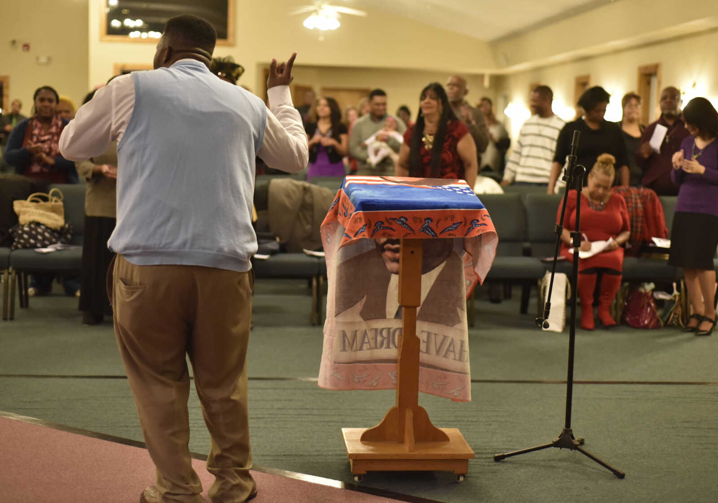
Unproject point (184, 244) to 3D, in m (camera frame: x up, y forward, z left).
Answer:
(0.02, 2.34, 0.49)

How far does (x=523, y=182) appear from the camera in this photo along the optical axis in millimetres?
7484

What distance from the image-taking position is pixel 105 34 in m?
15.3

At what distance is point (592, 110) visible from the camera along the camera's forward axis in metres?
6.20

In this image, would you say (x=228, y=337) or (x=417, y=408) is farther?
(x=417, y=408)

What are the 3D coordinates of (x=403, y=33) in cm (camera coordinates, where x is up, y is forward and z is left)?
(440, 1686, -89)

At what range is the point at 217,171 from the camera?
7.79 feet

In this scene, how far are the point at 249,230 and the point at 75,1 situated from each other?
635 inches

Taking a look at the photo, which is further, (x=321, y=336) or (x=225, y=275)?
(x=321, y=336)

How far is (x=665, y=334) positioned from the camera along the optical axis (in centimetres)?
576

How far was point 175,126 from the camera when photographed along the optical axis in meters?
2.32

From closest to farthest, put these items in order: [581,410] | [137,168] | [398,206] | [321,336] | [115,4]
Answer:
[137,168]
[398,206]
[581,410]
[321,336]
[115,4]

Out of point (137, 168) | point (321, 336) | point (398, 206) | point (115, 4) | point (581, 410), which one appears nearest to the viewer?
point (137, 168)

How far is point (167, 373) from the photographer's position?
2.49 meters

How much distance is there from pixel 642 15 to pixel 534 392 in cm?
831

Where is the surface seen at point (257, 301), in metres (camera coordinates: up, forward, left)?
(-0.40, 6.71, 0.81)

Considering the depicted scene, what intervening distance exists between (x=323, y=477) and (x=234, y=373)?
69cm

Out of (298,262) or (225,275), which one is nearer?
(225,275)

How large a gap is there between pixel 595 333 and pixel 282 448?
3084 mm

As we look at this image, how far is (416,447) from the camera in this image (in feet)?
9.96

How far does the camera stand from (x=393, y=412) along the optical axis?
307cm

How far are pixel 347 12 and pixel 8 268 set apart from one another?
1161 centimetres

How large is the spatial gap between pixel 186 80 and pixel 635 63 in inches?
444
